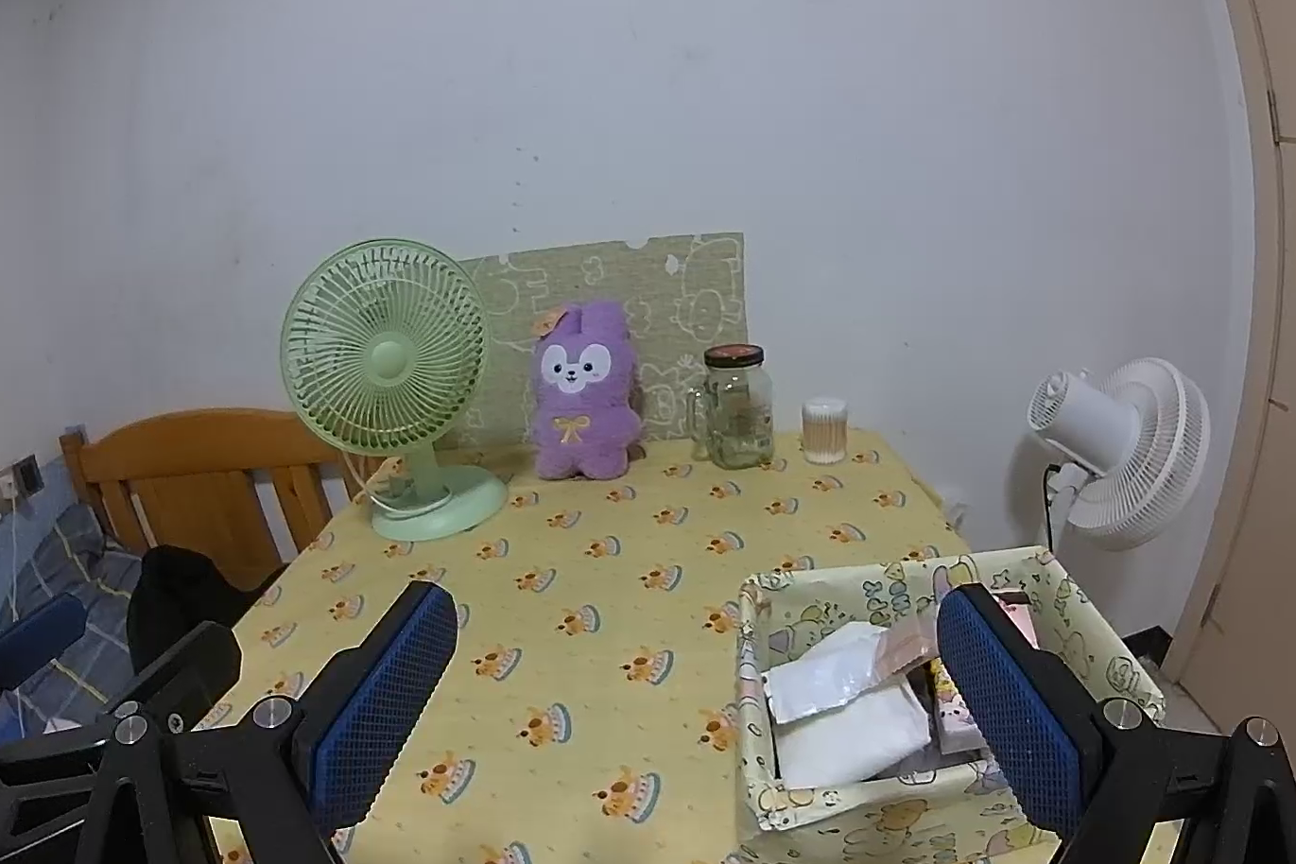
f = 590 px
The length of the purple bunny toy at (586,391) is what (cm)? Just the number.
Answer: 22.6
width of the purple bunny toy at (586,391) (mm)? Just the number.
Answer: 128
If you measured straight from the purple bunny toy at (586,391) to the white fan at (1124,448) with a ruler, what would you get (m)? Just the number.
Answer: 0.725
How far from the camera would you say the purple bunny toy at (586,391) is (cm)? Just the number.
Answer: 69.3
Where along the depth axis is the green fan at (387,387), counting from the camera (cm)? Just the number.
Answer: 49.6
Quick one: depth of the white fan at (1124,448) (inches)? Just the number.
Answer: 25.3
